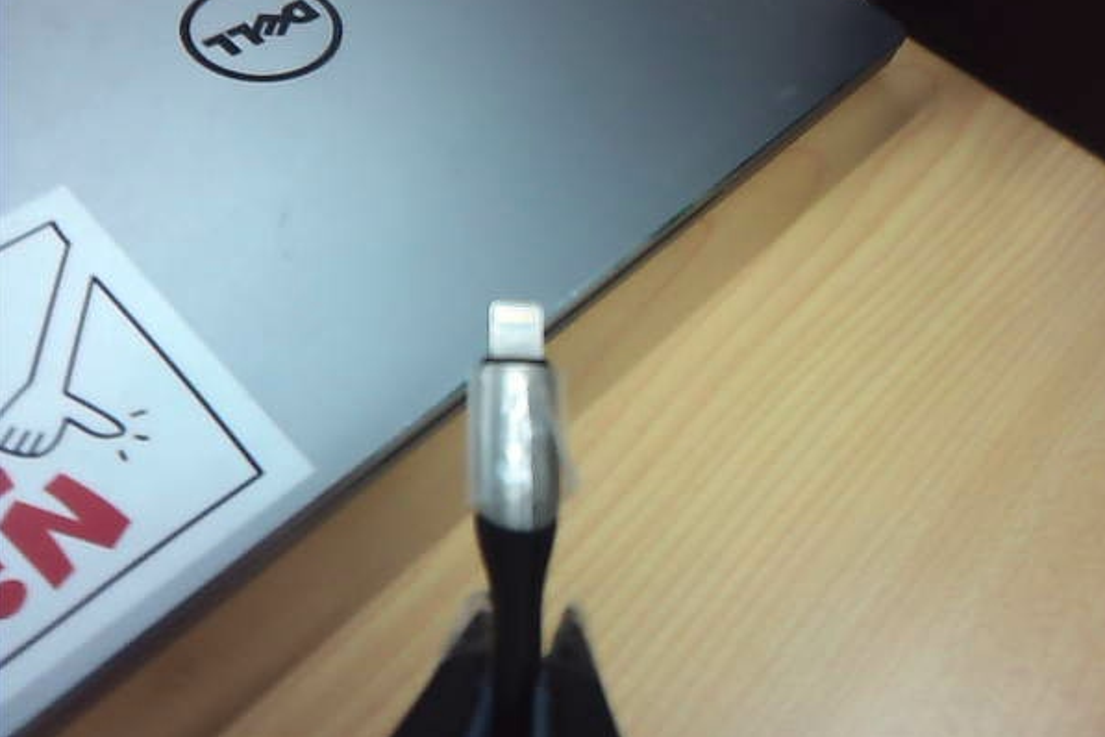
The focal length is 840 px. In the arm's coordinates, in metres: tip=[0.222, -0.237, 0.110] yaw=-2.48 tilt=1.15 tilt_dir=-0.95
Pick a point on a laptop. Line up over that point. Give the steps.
Laptop: pixel (326, 106)
Spot straight below the gripper: (522, 640)
Error right in the image ≈ -0.059 m
Error up in the image ≈ 0.141 m
Image right, in the arm's axes = (cos(yaw), sin(yaw)) = (cos(-2.48), sin(-2.48)) = (-0.789, -0.614)
Image up, in the arm's axes = (-sin(yaw), cos(yaw)) = (0.614, -0.789)
Move = error right × image right + error up × image up = -0.059 × (-0.789, -0.614) + 0.141 × (0.614, -0.789) = (0.133, -0.075) m
Goal = tip + move = (0.222, -0.237) + (0.133, -0.075) = (0.355, -0.312) m
Distance to move = √(0.133² + (-0.075)²) = 0.153 m
Already lined up (within 0.02 m)? 0.153 ≥ 0.02, so no
